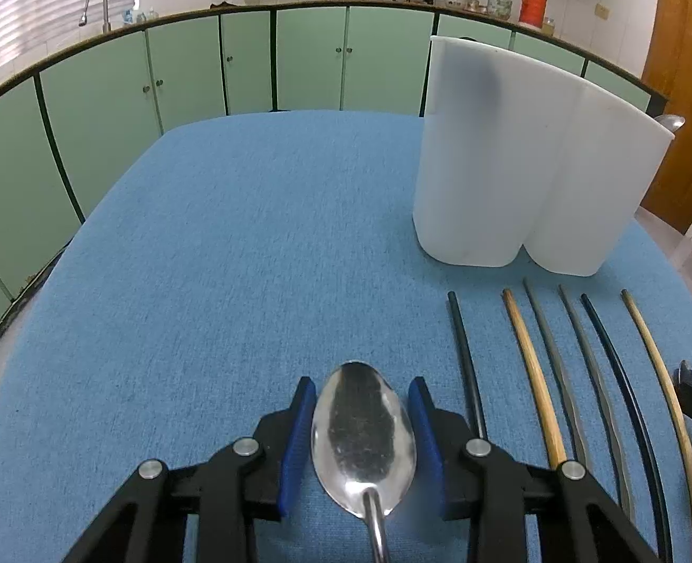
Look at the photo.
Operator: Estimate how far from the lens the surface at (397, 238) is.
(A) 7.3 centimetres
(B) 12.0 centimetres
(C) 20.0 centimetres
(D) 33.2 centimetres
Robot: C
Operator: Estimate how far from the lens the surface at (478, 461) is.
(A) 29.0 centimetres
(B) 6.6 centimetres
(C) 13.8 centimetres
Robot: B
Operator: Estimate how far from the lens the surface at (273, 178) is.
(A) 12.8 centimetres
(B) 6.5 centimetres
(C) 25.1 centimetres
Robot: C
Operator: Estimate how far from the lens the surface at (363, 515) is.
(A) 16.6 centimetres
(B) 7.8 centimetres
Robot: B
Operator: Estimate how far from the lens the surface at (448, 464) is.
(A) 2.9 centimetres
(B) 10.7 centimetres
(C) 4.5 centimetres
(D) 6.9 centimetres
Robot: D
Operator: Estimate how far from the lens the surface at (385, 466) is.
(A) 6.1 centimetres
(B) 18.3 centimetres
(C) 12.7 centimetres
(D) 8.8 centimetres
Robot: D
